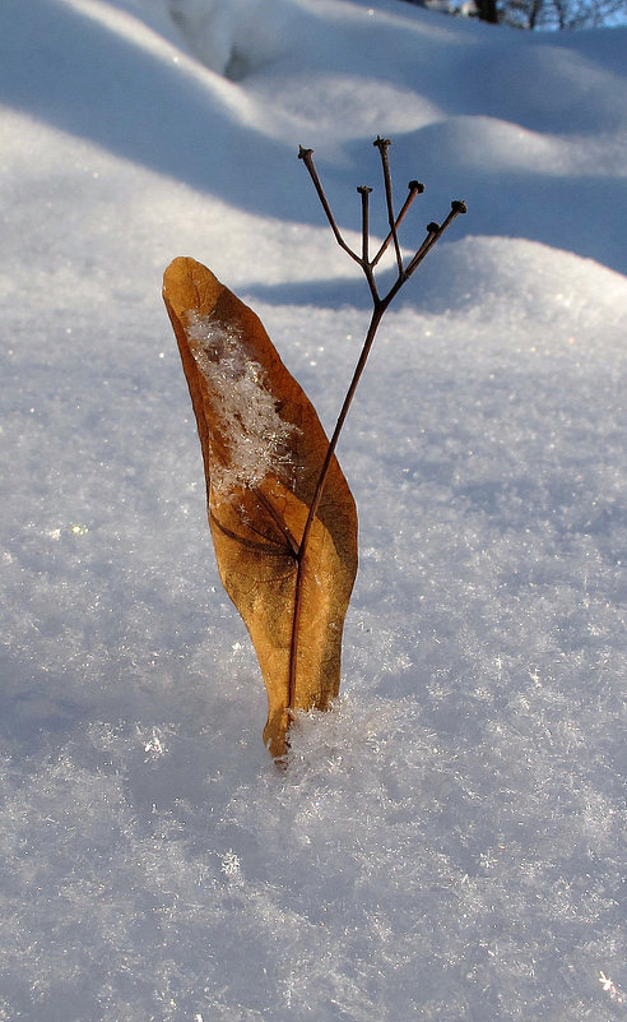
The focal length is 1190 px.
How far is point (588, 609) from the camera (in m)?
0.190
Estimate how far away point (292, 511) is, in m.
0.153
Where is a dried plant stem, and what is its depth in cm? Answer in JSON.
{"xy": [370, 336], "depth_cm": 14.0}
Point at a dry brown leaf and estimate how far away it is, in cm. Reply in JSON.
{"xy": [266, 495], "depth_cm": 15.2}
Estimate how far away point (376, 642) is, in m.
0.181
